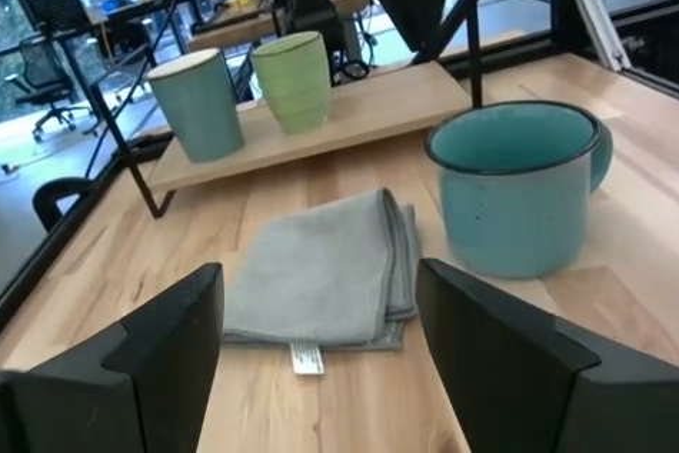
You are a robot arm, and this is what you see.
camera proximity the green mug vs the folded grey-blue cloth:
the folded grey-blue cloth
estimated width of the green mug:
82 mm
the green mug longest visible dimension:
120 mm
